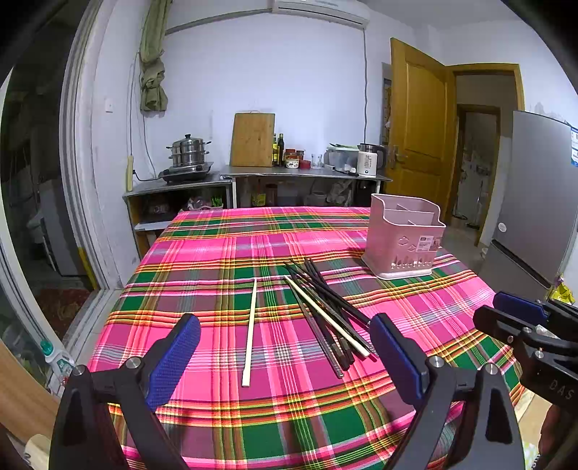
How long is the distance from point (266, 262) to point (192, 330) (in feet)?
1.084

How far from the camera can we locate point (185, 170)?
4.016ft

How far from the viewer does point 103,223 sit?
95.2cm

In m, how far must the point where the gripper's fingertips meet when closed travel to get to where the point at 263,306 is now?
0.202

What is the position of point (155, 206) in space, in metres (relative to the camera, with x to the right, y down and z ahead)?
(-0.926, -0.330, 1.355)

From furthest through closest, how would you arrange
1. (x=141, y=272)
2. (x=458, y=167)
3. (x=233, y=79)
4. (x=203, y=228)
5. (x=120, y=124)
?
1. (x=458, y=167)
2. (x=233, y=79)
3. (x=120, y=124)
4. (x=203, y=228)
5. (x=141, y=272)

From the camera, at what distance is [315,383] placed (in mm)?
218

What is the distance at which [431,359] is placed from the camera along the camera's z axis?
0.226ft

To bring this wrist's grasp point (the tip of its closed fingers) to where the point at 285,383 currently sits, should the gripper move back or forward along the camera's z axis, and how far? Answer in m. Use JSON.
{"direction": "forward", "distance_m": 0.089}

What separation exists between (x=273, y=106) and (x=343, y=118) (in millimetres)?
599

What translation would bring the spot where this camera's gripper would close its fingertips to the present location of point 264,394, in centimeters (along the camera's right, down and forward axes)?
(-2.4, 11.9, 7.6)

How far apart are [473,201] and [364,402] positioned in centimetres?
421.7

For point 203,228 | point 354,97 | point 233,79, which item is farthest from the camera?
point 354,97

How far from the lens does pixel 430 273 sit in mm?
405

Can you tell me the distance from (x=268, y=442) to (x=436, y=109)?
2.249 metres

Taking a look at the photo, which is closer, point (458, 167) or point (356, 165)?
point (356, 165)

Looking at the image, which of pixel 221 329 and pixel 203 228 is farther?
pixel 203 228

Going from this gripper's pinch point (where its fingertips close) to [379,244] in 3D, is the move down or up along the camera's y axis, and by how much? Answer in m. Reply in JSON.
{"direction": "up", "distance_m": 0.051}

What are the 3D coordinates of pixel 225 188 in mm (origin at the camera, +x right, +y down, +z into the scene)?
(-388, -407, 1329)

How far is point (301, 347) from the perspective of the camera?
0.863ft

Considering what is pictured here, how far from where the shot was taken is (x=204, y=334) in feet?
0.890

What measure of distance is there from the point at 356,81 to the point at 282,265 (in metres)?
1.927

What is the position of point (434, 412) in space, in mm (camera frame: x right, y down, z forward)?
(46, 50, 44)

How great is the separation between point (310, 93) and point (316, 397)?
1.942 metres

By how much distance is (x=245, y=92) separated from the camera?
139.8 centimetres

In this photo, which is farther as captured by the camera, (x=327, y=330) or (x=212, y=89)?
(x=212, y=89)

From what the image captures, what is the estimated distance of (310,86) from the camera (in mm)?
1443
